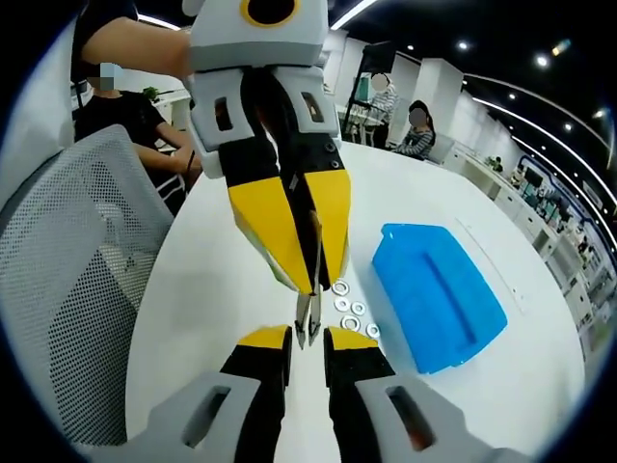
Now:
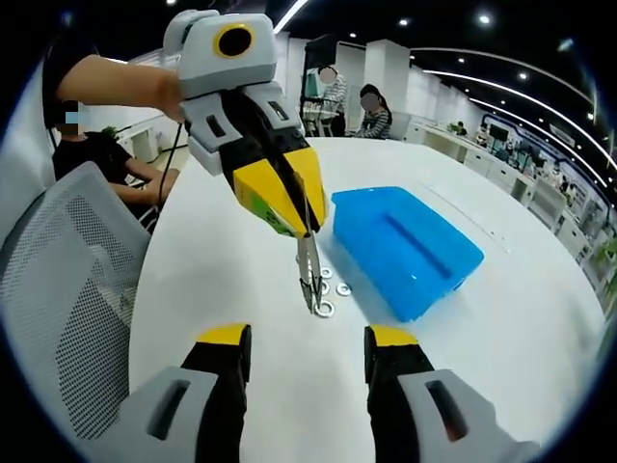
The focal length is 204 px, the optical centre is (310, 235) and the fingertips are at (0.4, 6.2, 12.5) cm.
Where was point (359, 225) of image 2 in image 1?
[401, 261]
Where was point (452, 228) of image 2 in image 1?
[486, 285]
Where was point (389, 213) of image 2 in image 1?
[430, 253]
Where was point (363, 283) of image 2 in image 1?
[394, 327]
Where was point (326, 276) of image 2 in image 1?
[358, 312]
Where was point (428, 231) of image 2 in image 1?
[463, 282]
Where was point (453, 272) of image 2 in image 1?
[477, 336]
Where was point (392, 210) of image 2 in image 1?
[433, 251]
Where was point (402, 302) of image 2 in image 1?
[425, 356]
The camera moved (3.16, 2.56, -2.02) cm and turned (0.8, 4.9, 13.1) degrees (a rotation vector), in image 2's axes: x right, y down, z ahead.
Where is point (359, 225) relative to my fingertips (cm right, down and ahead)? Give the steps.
Match in image 1: (401, 261)
Lens distortion: too large to triangulate
Depth: about 20.7 cm
Right of the camera: about 5.1 cm
Down from the camera: about -1.1 cm
From the fingertips = (right, down, depth) - fingertips = (5.1, -1.1, 20.7) - (0.4, 6.2, 12.5) = (4.7, -7.3, 8.2) cm
Would the fingertips close on that exact spot? no
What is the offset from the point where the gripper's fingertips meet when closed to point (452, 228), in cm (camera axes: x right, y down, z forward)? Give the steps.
Match in image 1: (486, 285)
Lens distortion: too large to triangulate
Depth: about 20.7 cm
Right of the camera: about 17.6 cm
Down from the camera: about -0.9 cm
From the fingertips = (right, down, depth) - fingertips = (17.6, -0.9, 20.7) - (0.4, 6.2, 12.5) = (17.2, -7.1, 8.2) cm
Would the fingertips close on that exact spot? no
